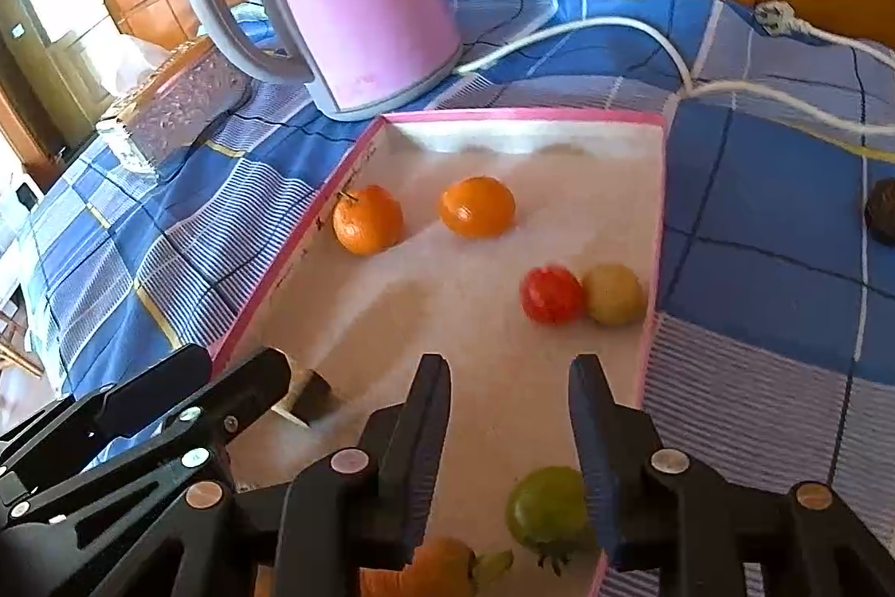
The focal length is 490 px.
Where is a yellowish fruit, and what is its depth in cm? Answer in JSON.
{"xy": [614, 292], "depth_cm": 19.8}
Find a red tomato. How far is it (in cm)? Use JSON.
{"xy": [553, 292], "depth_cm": 20.0}
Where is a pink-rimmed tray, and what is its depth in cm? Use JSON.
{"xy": [649, 309], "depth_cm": 18.0}
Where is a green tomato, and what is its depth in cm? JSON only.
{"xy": [547, 508], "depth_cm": 13.6}
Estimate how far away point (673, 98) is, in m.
0.291
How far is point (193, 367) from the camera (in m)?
0.163
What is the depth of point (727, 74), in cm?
31.9
